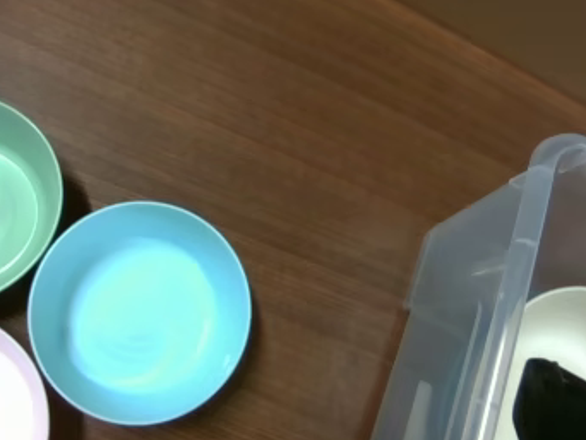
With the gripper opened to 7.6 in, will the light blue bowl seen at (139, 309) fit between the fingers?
yep
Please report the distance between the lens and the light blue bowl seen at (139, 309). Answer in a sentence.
The z-distance from the camera to the light blue bowl seen at (139, 309) is 347 mm.
